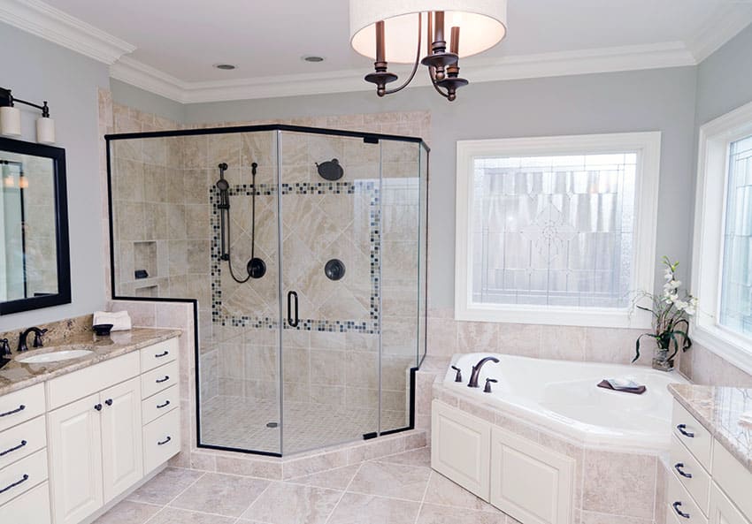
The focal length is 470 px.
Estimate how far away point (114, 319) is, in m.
3.07
